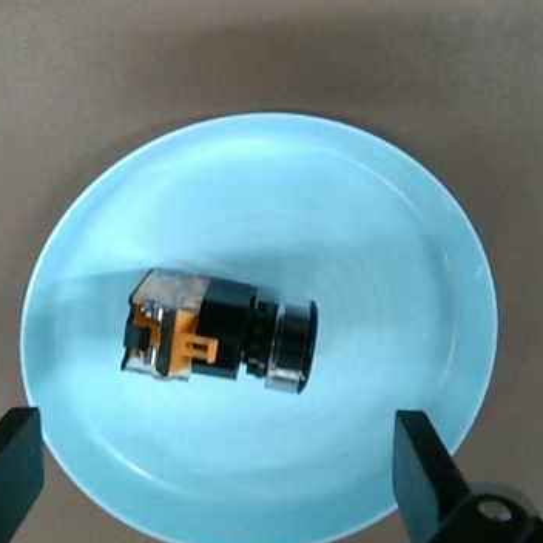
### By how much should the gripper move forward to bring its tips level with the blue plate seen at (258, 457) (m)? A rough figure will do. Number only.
0.09

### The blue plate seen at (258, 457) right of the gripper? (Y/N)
Y.

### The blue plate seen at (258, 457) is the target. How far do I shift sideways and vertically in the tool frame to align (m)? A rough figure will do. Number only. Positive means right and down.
0.01, 0.05

